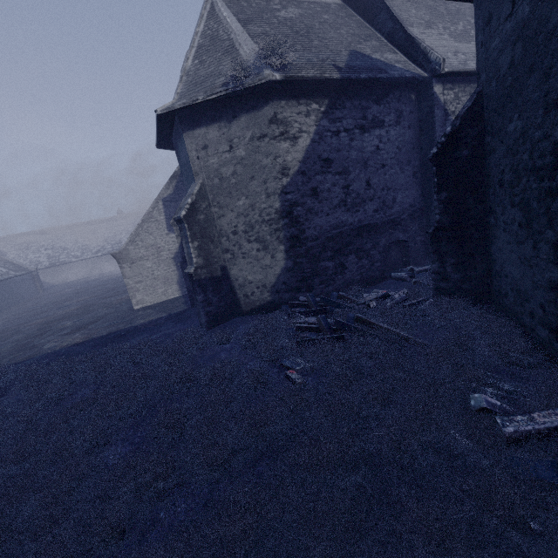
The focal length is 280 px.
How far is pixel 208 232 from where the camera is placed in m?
9.85

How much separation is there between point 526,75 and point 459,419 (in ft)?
17.0

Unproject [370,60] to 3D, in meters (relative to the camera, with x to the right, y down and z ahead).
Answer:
(3.18, -7.54, 9.63)

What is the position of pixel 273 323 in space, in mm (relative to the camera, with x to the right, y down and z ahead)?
(-173, 1343, 8508)

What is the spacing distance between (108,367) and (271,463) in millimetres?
5662

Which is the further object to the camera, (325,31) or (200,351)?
(325,31)

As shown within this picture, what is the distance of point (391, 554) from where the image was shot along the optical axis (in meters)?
2.47

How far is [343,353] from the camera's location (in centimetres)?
611

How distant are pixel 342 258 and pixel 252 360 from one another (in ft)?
16.3

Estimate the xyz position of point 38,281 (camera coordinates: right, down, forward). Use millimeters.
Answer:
(-30240, 274, 35125)

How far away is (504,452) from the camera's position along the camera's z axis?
125 inches

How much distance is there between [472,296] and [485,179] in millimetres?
2727

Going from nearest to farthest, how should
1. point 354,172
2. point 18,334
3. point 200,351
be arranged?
point 200,351
point 354,172
point 18,334

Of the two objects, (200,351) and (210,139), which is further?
(210,139)

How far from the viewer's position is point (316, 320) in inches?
301

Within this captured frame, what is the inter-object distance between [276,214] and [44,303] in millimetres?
27193

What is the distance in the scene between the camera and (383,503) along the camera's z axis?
2.97 m

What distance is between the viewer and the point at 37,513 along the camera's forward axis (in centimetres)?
374

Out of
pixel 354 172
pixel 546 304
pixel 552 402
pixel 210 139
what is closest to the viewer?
pixel 552 402

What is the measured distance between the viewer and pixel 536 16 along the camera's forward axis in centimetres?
387

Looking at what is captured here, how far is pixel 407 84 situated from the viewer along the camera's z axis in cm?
1022

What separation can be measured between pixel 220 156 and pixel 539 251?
8.53 metres

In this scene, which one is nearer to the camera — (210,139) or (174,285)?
(210,139)
